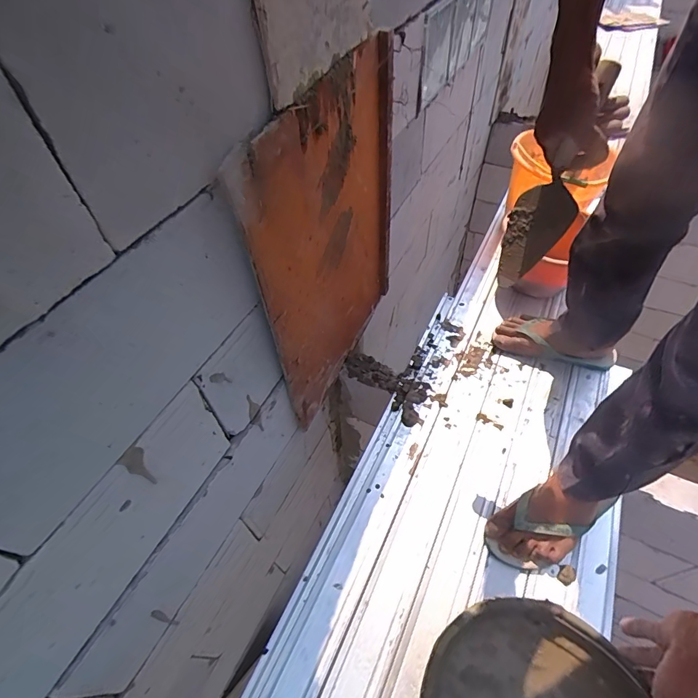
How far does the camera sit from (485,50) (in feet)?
4.208

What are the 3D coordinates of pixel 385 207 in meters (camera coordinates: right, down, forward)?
(0.081, -0.319, 0.915)

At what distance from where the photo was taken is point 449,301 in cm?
110.1

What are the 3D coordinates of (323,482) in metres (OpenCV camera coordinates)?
(-0.085, 0.442, 1.344)

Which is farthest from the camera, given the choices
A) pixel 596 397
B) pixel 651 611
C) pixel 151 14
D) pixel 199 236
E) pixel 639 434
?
pixel 651 611

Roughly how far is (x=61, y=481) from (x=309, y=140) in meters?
0.508

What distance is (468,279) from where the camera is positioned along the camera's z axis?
1114mm

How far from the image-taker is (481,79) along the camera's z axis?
1.360 meters

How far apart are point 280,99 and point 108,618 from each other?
0.707 meters

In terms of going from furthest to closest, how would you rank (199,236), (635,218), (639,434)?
(635,218) > (639,434) > (199,236)

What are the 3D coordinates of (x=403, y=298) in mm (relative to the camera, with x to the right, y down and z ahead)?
(198, -182, 1471)

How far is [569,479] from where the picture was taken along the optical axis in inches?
26.20

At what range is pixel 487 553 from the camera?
2.281 feet

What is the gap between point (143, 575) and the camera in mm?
588

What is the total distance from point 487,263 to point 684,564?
845 millimetres

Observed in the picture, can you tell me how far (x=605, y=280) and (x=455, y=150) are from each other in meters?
0.869

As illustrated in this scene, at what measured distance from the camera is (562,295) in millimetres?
1050

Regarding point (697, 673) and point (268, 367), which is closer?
point (697, 673)

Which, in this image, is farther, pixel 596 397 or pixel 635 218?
pixel 596 397

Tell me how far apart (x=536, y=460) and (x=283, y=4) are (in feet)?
2.668

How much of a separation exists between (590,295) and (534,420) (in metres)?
0.273

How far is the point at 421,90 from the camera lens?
916 millimetres

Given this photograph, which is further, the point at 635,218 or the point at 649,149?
the point at 635,218
